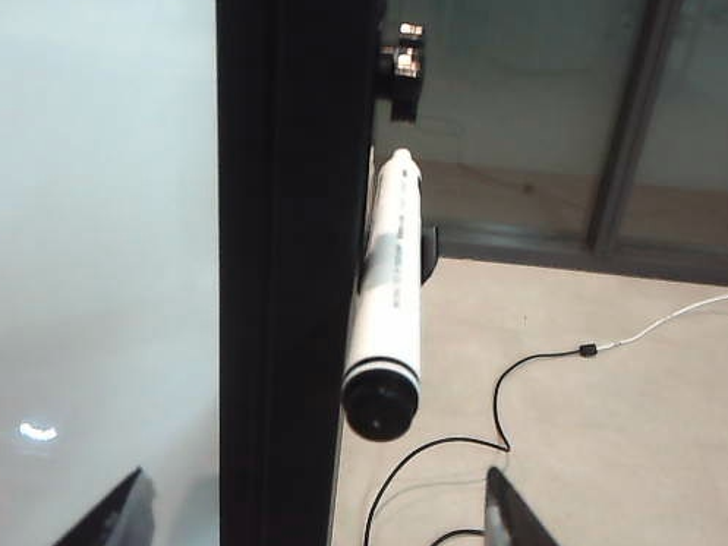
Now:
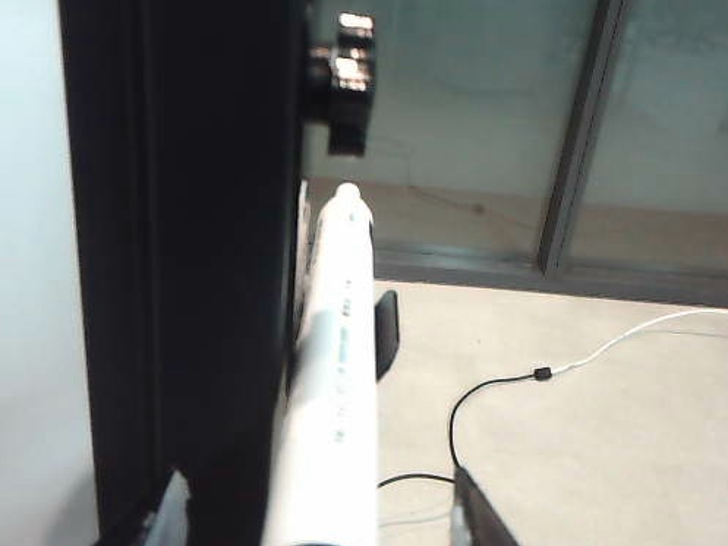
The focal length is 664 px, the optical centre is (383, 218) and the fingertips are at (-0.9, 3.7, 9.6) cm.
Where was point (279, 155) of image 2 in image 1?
[358, 119]
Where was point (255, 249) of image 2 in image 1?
[340, 184]
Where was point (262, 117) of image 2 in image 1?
[349, 92]
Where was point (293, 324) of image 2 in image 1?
[363, 241]
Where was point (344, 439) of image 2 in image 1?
[399, 307]
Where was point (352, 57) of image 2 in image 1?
[408, 54]
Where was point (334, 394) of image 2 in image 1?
[392, 283]
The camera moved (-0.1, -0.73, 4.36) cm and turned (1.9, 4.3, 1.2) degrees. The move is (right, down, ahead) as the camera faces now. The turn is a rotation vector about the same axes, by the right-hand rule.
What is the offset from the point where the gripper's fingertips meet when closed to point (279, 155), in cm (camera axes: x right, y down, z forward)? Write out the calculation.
Match in image 1: (358, 119)
Lens distortion: small
Corrected for the turn = (358, 119) rotated by (-1.9, -4.3, -1.2) degrees = (306, 142)
Parallax in x = 306 - 279 = 27 px
Pixels from centre = 306 - 383 = -77 px
Depth = (focal length * move right - pixels from centre * move ahead) / parallax = (664 * (-0.1) - (-77) * 4.36) / 27 = (-66.4 - (-335.72)) / 27 = 269.32 / 27 = 10.0 cm
Right of the camera = (x - centre x) * depth / focal length = (279 - 383) * 10.0 / 664 = -1.6 cm
Down from the camera = (y - centre y) * depth / focal length = (155 - 218) * 10.0 / 664 = -0.9 cm
From the fingertips = (right, down, depth) - fingertips = (-1.6, -0.9, 10.0) - (-0.9, 3.7, 9.6) = (-0.7, -4.6, 0.4) cm
Between the fingers? no
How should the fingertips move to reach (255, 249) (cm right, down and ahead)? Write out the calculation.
Match in image 1: (340, 184)
Lens distortion: small
Corrected for the turn = (340, 184) rotated by (-1.9, -4.3, -1.2) degrees = (289, 207)
Parallax in y = 207 - 249 = -42 px
Pixels from centre = 207 - 218 = -11 px
Depth = (focal length * move down - pixels from centre * move ahead) / parallax = (664 * (-0.73) - (-11) * 4.36) / (-42) = (-484.72 - (-47.96)) / (-42) = -436.76 / (-42) = 10.4 cm
Right of the camera = (x - centre x) * depth / focal length = (255 - 383) * 10.4 / 664 = -2.0 cm
Down from the camera = (y - centre y) * depth / focal length = (249 - 218) * 10.4 / 664 = 0.5 cm
From the fingertips = (right, down, depth) - fingertips = (-2.0, 0.5, 10.4) - (-0.9, 3.7, 9.6) = (-1.1, -3.2, 0.8) cm
Between the fingers? no
